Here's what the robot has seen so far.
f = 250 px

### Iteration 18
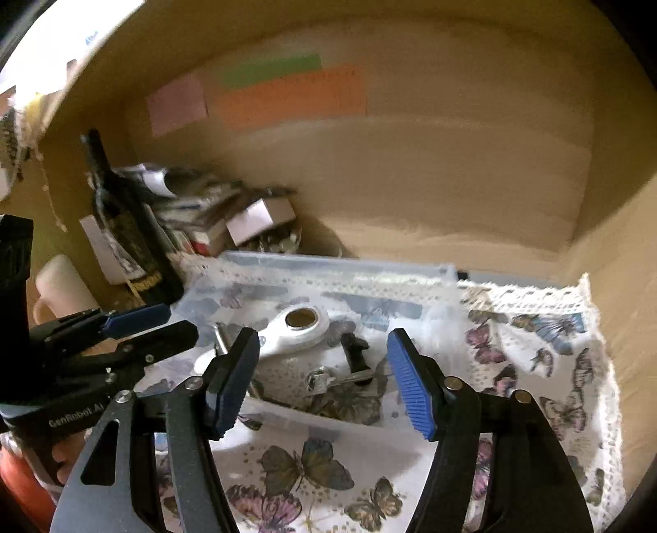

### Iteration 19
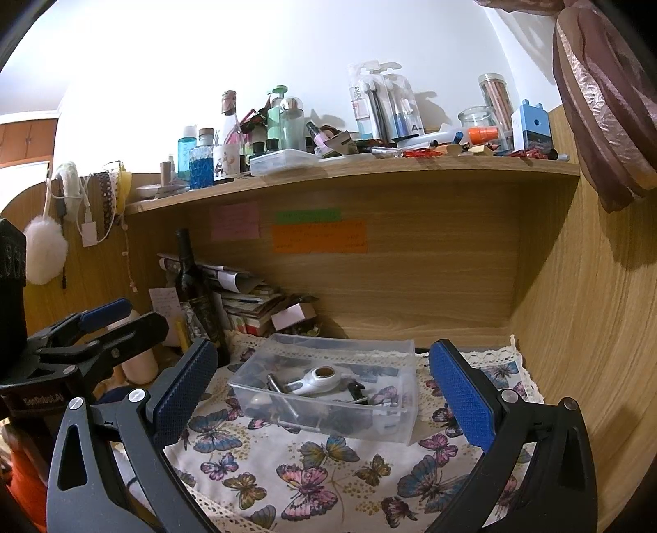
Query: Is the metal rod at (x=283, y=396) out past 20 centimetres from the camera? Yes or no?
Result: Yes.
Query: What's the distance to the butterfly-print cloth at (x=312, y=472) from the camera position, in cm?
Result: 24.1 centimetres.
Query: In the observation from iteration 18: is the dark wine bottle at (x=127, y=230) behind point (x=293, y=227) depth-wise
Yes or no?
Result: No.
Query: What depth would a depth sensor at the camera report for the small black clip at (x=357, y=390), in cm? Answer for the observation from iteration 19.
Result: 37.0 centimetres.
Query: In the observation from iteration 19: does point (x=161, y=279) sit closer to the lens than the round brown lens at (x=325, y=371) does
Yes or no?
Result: No.
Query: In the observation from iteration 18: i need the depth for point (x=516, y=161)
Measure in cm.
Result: 22.0 centimetres.
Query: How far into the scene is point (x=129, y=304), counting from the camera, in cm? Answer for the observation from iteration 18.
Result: 36.3 centimetres.
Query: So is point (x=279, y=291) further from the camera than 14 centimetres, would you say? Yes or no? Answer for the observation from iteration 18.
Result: Yes.
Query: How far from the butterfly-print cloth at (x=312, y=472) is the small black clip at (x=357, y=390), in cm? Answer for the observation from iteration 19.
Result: 15.8 centimetres.
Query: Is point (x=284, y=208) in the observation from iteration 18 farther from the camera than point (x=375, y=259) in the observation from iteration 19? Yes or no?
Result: No.
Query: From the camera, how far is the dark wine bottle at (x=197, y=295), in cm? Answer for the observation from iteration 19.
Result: 43.7 centimetres.
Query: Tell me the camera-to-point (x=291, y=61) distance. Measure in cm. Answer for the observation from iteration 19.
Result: 44.0 centimetres.
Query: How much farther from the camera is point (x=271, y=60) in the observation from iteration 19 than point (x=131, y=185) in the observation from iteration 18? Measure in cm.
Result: 19.4 centimetres.
